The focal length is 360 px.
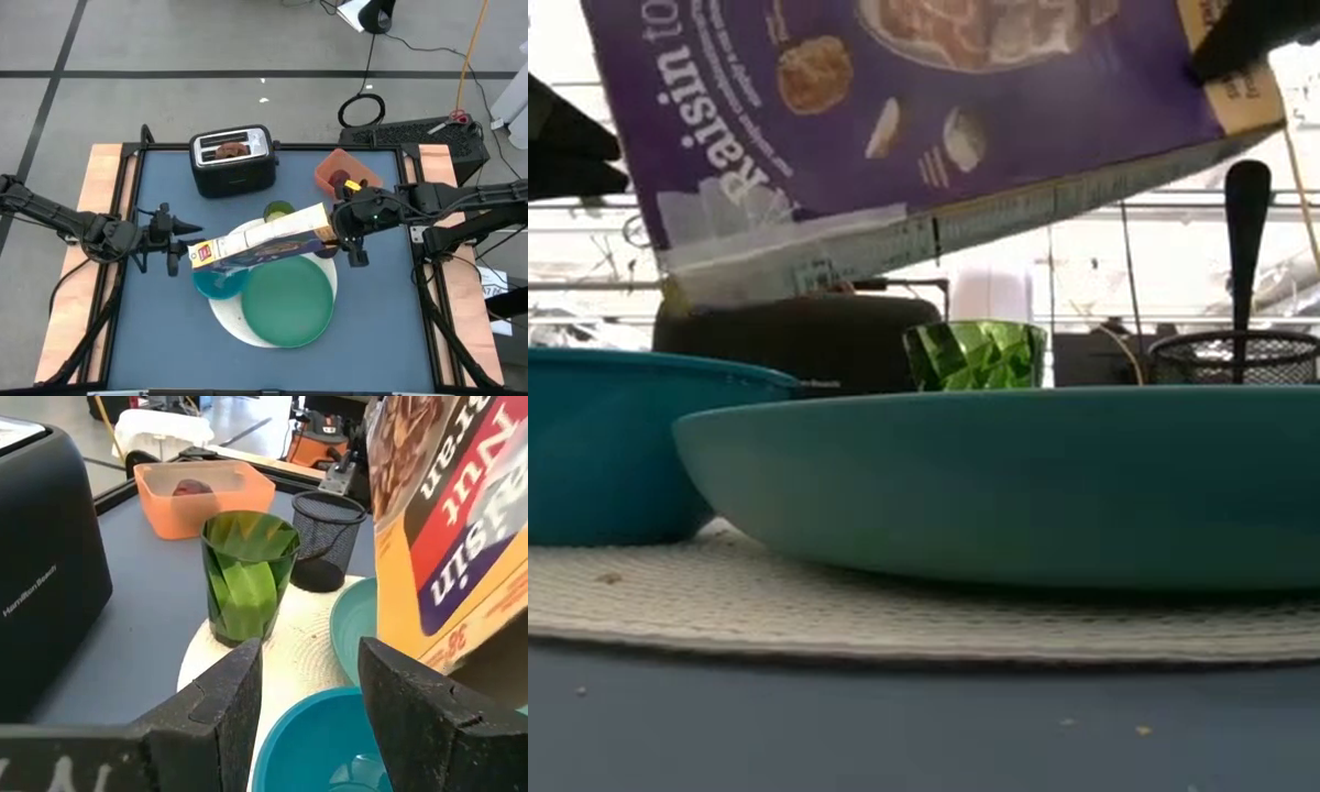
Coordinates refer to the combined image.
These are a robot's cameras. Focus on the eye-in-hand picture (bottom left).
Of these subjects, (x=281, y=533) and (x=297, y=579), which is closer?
(x=281, y=533)

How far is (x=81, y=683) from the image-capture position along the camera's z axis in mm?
305

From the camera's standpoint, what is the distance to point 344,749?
25.8cm

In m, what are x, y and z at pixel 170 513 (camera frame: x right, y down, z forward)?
(-0.124, -0.105, 0.478)

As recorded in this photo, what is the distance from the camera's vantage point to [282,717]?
239 millimetres

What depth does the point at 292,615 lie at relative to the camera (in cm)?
40.8

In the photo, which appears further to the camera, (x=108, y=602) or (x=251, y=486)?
(x=251, y=486)

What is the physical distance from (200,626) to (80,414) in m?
4.16

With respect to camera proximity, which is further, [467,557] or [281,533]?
[281,533]

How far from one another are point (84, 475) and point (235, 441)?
3456mm

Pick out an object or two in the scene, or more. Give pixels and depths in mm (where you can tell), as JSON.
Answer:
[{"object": "lime cup", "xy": [248, 571], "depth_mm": 295}, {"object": "small black mesh cup", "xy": [324, 536]}, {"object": "bowl", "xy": [321, 748], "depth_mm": 254}, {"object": "dark-red fruit", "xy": [189, 490], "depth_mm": 507}]

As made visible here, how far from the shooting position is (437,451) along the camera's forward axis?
0.599 ft

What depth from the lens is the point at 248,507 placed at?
52.5cm

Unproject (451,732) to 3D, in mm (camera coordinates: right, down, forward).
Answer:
(32, 24, 59)

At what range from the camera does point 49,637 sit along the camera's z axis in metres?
0.28

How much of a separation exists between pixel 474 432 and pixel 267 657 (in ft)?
0.84

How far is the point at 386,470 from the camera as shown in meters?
0.25
